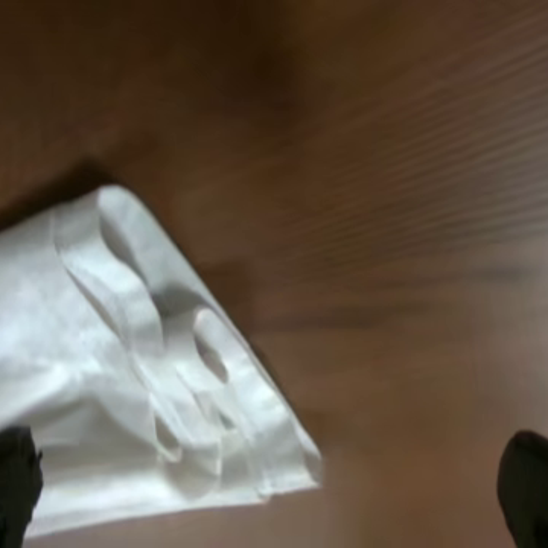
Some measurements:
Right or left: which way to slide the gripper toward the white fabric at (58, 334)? left
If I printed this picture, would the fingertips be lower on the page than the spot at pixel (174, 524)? no
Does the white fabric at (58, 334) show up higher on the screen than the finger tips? yes
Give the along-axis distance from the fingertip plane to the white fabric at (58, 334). 10.9 cm
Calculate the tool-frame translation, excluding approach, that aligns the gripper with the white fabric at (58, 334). 9.1 cm to the left and 4.1 cm down
